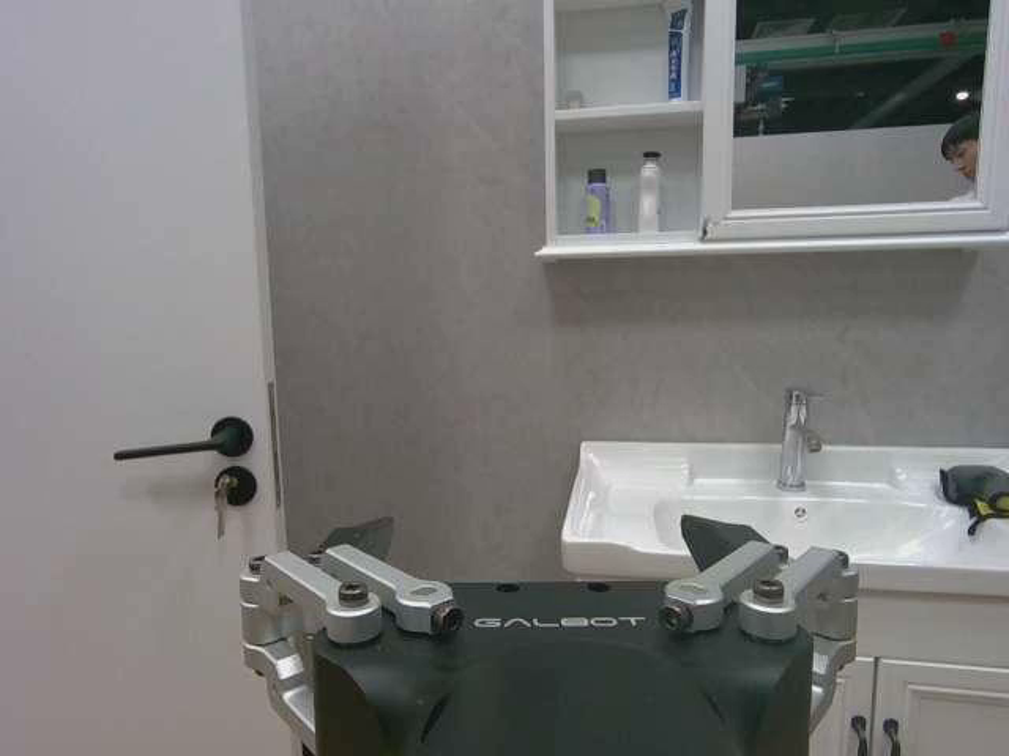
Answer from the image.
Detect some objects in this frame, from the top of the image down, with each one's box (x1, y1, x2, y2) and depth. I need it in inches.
1. white door: [0, 0, 290, 756], 28.1 in
2. blue toothpaste tube: [664, 0, 692, 101], 41.7 in
3. white bottle: [639, 151, 661, 233], 41.7 in
4. purple bottle: [585, 169, 610, 235], 42.3 in
5. chrome faucet: [777, 387, 823, 491], 41.7 in
6. black door handle: [114, 417, 254, 460], 28.4 in
7. white ceramic sink: [561, 443, 1009, 597], 40.2 in
8. metal key: [214, 474, 238, 540], 28.7 in
9. white door: [873, 660, 1009, 756], 29.0 in

